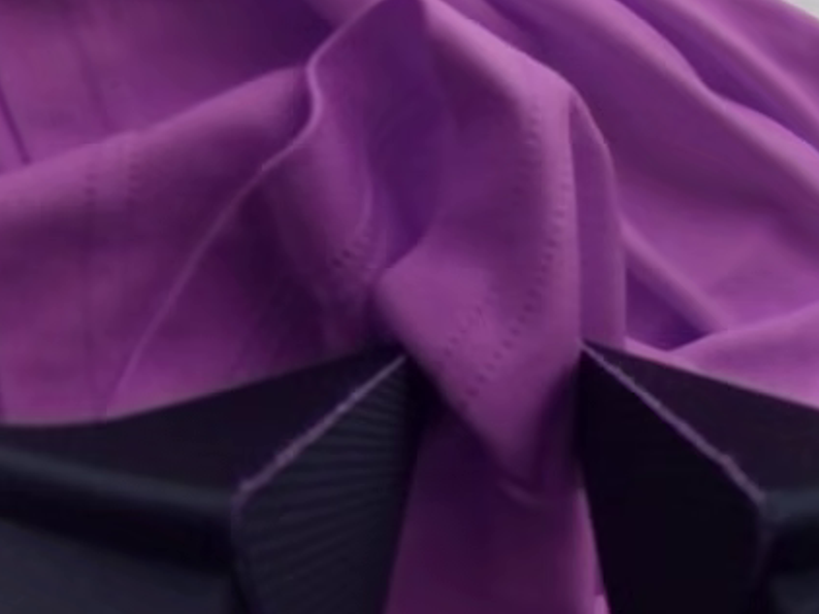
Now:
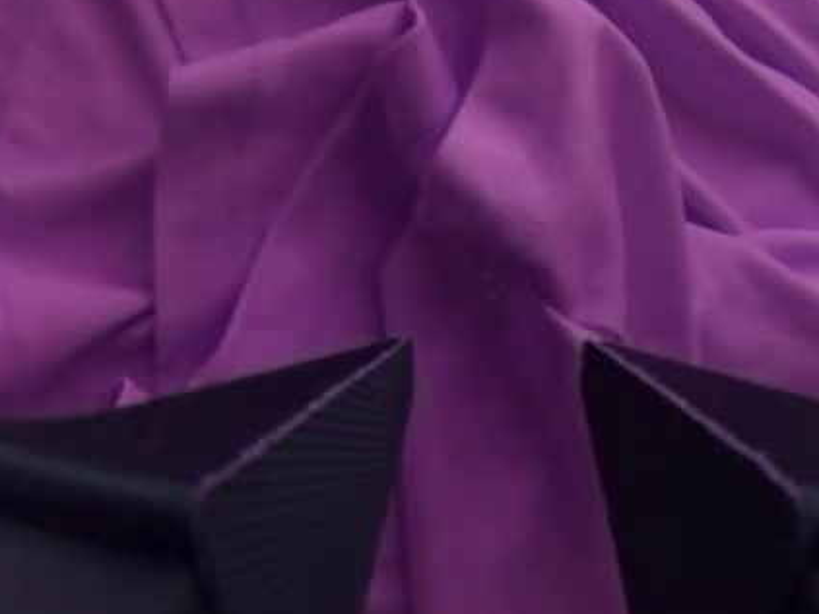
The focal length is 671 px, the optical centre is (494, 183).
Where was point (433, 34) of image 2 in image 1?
[336, 110]
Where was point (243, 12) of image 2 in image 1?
[94, 93]
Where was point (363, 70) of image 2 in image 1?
[243, 160]
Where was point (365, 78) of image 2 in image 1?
[246, 170]
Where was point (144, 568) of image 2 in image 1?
on the gripper
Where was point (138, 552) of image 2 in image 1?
on the gripper
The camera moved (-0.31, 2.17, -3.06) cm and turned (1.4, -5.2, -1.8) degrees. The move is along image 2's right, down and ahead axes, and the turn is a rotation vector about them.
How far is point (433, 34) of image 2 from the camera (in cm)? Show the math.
Same point in image 1: (336, 110)
Lens distortion: small
With the camera's turn undone = (336, 110) rotated by (-1.4, 5.2, 1.8) degrees = (401, 124)
Parallax in y = 124 − 34 = 90 px
Pixels from centre = 124 − 183 = -59 px
Depth = (focal length × move down − pixels from centre × move ahead) ÷ parallax = (671 × 2.17 − (-59) × (-3.06)) ÷ 90 = (1456.07 − 180.54) ÷ 90 = 1275.53 ÷ 90 = 14.2 cm
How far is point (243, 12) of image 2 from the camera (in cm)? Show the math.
Same point in image 1: (94, 93)
Lens distortion: too large to triangulate
Estimated depth ≈ 13.1 cm
